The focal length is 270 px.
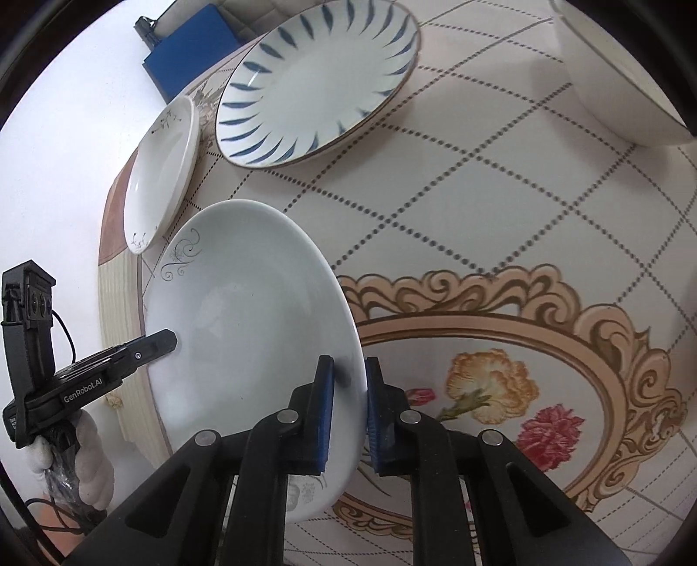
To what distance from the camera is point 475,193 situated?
0.123 metres

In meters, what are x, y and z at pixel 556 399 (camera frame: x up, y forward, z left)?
(-0.057, 0.105, -0.115)

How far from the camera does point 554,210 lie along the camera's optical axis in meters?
0.103

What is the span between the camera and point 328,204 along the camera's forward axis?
6.41 inches

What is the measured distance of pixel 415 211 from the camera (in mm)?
139

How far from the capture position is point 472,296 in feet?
0.418

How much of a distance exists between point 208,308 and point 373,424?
0.146 meters

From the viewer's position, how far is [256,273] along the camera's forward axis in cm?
15.0

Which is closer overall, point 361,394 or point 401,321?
point 361,394

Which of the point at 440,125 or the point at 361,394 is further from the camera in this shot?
the point at 440,125

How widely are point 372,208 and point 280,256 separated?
6.0 centimetres

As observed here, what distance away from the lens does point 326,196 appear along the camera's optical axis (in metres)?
0.163

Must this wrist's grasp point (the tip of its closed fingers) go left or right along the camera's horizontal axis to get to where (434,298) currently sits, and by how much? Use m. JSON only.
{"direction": "right", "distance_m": 0.045}

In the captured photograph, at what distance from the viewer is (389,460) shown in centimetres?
6.5

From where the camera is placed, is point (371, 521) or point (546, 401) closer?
point (546, 401)

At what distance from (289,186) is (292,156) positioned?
0.081 feet

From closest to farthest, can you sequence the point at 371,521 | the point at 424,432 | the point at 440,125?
the point at 424,432, the point at 440,125, the point at 371,521

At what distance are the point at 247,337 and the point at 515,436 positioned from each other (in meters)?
0.174

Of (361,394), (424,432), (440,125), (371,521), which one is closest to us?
(424,432)

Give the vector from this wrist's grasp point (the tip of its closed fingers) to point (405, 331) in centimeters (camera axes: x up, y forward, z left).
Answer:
(1.7, 1.6, -3.2)

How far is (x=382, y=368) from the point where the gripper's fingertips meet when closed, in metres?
0.031

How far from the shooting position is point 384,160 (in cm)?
14.5

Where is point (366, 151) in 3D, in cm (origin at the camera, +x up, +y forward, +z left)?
(8.9, 14.9, -1.2)

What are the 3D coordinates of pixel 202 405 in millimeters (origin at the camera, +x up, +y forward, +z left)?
(-84, 172, 110)

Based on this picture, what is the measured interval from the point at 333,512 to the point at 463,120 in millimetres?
303

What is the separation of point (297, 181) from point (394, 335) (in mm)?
121

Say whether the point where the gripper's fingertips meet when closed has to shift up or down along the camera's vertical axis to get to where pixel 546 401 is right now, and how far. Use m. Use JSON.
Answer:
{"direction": "down", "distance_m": 0.021}
